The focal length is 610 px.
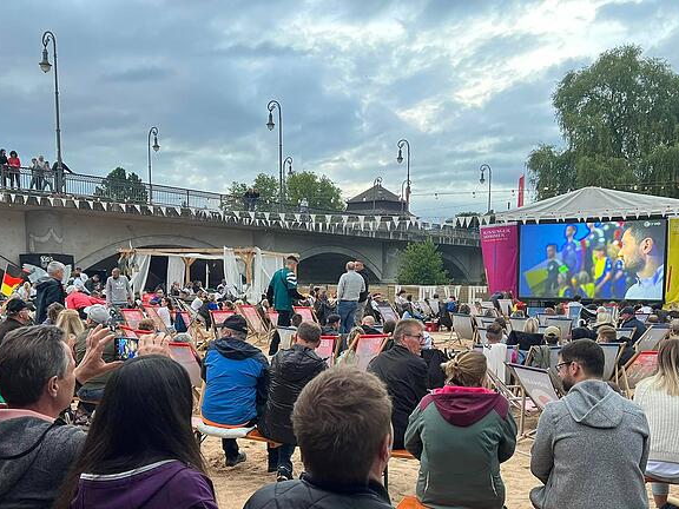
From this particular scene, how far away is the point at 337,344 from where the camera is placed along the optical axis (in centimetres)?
776

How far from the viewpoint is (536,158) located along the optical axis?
29.2 metres

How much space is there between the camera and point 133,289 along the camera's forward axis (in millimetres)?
19270

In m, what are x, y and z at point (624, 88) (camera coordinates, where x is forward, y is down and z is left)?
(27.16, -7.21, -12.37)

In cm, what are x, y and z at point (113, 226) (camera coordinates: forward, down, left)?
(2524, -116, 949)

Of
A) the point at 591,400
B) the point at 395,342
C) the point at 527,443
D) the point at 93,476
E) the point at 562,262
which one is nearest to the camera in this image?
the point at 93,476

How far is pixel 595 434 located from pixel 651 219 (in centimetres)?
1694

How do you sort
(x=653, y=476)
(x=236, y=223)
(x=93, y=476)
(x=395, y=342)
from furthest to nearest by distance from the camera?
(x=236, y=223)
(x=395, y=342)
(x=653, y=476)
(x=93, y=476)

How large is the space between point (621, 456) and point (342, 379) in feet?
5.26

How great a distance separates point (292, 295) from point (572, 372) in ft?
24.6

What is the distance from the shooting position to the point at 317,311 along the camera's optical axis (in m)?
13.3

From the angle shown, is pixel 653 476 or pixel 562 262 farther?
pixel 562 262

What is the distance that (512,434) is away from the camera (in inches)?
118

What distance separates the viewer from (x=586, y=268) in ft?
60.3

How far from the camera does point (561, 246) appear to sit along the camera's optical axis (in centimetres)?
1887

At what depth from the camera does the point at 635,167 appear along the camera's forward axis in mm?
26466

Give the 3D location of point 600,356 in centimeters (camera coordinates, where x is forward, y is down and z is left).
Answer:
(281, 46, -118)

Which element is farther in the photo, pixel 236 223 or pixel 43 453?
pixel 236 223

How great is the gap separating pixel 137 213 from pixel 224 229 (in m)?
5.90

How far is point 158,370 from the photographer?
1494 mm

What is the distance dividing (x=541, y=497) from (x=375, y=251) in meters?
36.5

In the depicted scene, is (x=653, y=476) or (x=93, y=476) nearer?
(x=93, y=476)

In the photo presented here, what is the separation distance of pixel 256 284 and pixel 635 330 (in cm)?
1207
